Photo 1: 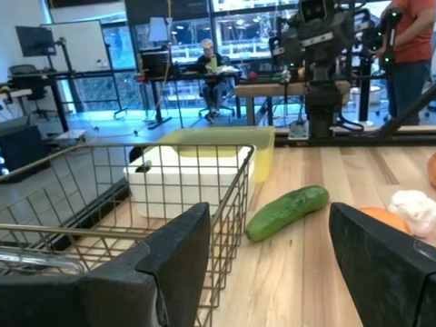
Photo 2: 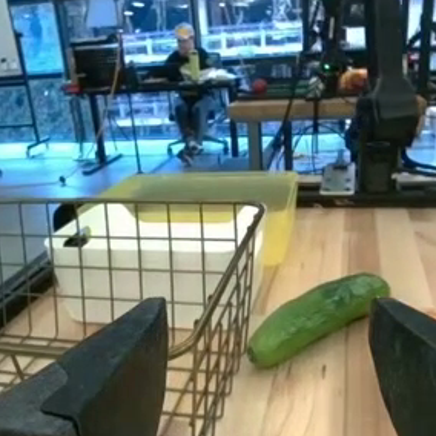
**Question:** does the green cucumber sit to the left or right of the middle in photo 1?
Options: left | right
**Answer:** right

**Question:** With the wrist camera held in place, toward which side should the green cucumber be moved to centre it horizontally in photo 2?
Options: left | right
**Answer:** left

